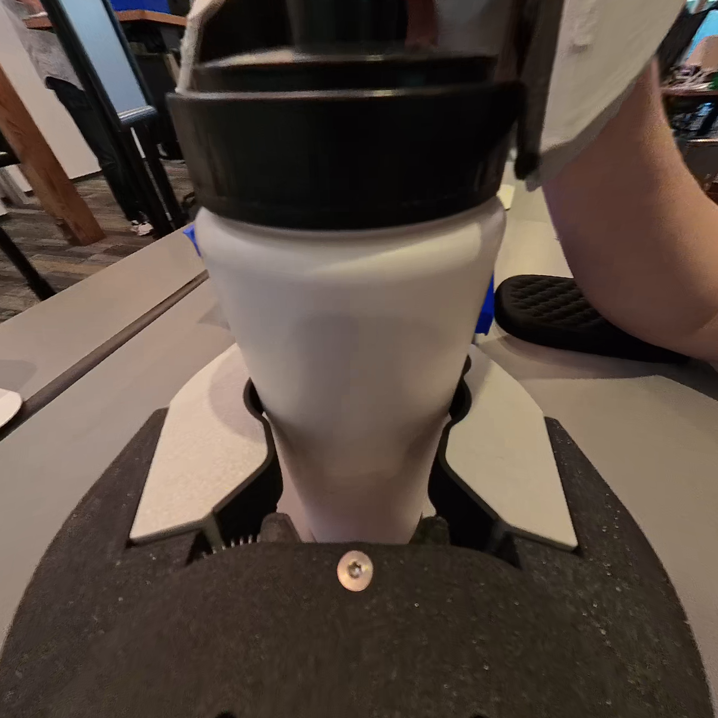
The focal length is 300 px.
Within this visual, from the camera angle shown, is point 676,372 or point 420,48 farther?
point 676,372

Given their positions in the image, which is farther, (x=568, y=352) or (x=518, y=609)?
(x=568, y=352)

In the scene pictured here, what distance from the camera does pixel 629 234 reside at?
0.197m

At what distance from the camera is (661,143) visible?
163 millimetres

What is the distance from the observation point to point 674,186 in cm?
17.6

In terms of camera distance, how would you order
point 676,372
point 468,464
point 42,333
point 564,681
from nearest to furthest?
point 564,681, point 468,464, point 676,372, point 42,333

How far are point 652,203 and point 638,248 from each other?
0.030m

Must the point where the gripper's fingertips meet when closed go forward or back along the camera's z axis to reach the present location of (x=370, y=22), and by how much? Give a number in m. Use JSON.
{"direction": "back", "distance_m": 0.099}

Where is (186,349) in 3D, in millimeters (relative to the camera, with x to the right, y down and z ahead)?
(-182, -10, 319)

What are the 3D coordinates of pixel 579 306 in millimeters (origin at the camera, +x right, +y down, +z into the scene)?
(240, -57, 327)

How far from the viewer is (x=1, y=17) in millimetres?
2909

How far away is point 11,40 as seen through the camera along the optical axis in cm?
294.3

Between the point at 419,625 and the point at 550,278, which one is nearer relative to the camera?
the point at 419,625

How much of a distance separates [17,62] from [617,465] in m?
5.369

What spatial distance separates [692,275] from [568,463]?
9.02 inches

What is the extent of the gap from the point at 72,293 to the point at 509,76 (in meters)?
0.548

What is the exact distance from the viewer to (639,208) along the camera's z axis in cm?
18.5

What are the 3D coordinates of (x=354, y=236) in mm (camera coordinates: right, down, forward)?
(-1, -20, 49)

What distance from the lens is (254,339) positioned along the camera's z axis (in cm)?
6.6

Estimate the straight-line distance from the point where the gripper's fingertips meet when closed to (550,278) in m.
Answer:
0.343

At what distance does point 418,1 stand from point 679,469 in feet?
1.002

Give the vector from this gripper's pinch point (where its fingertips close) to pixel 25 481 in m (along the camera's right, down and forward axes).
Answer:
(-0.236, 0.095, 0.070)

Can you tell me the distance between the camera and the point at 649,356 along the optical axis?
27.3cm

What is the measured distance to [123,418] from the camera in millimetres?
254

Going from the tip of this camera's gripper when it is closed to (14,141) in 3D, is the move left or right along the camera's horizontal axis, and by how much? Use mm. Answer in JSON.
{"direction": "left", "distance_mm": 2173}

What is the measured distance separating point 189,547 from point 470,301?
7.2 centimetres

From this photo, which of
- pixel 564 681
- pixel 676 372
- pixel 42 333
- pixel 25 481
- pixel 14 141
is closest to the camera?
pixel 564 681
